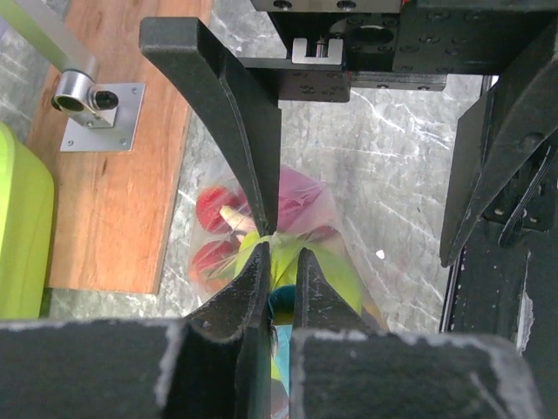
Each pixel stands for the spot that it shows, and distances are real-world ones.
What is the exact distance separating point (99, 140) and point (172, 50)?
427mm

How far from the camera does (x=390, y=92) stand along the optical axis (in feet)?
1.486

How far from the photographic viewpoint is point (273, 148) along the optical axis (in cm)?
19.2

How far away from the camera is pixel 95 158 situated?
489 millimetres

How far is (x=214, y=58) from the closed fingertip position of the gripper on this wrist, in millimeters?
76

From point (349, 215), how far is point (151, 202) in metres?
0.232

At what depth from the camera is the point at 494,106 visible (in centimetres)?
13.3

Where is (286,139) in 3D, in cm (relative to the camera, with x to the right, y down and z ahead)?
(1.0, -8.5, 46.0)

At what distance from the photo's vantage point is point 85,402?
31 mm

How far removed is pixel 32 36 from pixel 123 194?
0.184 m

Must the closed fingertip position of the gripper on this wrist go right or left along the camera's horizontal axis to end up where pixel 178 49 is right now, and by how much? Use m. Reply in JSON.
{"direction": "left", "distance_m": 0.035}

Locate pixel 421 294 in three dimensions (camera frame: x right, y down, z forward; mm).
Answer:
(147, 87, 376)

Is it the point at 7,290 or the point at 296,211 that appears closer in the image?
the point at 296,211

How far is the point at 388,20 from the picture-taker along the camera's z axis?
0.132 m

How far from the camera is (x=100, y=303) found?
0.442m

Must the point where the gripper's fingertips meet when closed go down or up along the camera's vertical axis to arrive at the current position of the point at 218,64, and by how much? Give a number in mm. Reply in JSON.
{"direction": "up", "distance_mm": 67}

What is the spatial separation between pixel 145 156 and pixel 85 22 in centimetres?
26.0

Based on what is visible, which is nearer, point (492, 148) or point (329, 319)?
point (329, 319)

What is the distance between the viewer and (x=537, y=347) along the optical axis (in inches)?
13.20

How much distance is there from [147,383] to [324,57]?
144 millimetres

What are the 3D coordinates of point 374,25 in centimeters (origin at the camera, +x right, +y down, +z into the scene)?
(3.6, -6.8, 13.7)

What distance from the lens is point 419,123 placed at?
43.3 cm

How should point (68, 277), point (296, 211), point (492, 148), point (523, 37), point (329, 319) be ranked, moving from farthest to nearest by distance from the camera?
point (68, 277) > point (296, 211) > point (492, 148) > point (523, 37) > point (329, 319)

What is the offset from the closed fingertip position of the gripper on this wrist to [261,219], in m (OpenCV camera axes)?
(-0.013, -0.013, 0.038)

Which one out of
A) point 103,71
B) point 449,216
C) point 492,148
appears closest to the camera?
point 492,148

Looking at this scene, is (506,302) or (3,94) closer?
(506,302)

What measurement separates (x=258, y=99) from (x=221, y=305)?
10.6 centimetres
